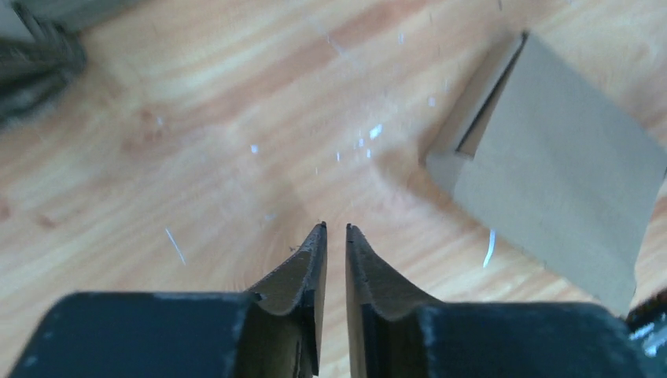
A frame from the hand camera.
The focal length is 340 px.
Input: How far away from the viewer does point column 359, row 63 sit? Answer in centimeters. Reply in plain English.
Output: Point column 359, row 63 sits 19.2 cm from the camera.
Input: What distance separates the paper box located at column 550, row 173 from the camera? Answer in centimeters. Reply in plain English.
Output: The camera sees the paper box located at column 550, row 173 at a depth of 17.6 cm.
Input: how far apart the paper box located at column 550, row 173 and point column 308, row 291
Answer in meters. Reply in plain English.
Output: The distance separating the paper box located at column 550, row 173 and point column 308, row 291 is roughly 0.156 m.
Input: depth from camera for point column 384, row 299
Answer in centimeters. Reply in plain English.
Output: Point column 384, row 299 has a depth from the camera of 7.4 cm.
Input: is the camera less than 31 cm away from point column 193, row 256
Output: yes
